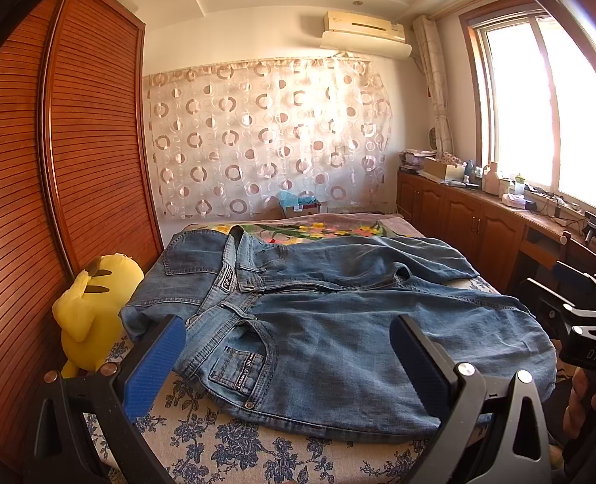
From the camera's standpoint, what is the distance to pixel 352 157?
7.148 ft

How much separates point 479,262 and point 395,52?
205.9 cm

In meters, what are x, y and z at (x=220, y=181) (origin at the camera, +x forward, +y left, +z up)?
(2.115, 0.708, 0.554)

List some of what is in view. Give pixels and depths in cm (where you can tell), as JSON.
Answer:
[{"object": "slatted wardrobe", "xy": [75, 142]}, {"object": "blue-flowered sheet", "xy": [253, 451], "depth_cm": 16.5}, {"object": "yellow plush toy", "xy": [91, 300], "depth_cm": 47.7}, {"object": "jeans", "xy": [333, 332], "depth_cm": 30.2}, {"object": "bed", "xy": [222, 443], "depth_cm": 17.0}]

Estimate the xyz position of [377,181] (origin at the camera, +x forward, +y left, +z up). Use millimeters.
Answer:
(2278, -786, 602)

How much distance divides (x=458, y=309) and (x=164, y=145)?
7.891 feet

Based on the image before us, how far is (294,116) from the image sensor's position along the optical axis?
1993 millimetres

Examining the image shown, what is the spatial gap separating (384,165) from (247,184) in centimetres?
132.8

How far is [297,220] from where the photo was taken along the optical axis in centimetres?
160.8

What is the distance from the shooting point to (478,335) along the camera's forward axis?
266 millimetres

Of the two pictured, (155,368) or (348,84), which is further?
(348,84)

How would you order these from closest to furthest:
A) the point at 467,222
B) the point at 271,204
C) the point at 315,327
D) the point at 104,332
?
the point at 315,327 < the point at 104,332 < the point at 467,222 < the point at 271,204

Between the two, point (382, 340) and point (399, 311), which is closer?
point (382, 340)

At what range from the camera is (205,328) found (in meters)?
0.27

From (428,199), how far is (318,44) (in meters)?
1.76

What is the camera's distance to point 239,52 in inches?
66.75

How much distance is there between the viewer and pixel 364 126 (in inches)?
81.76

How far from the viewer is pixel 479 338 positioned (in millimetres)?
262
